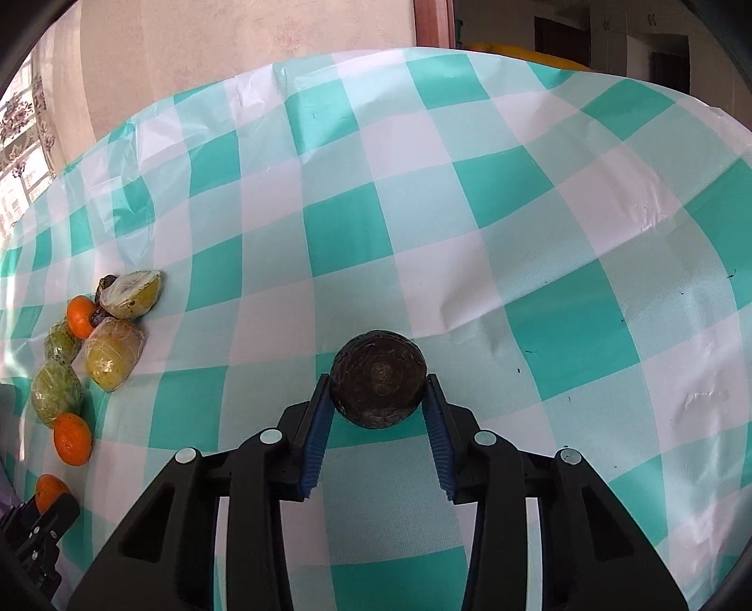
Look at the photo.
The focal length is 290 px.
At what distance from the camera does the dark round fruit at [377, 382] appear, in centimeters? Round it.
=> 11 cm.
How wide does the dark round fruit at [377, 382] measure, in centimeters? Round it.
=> 4 cm.
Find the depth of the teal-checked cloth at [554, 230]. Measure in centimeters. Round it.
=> 13 cm.
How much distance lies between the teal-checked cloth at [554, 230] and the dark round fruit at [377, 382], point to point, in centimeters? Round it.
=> 12 cm.
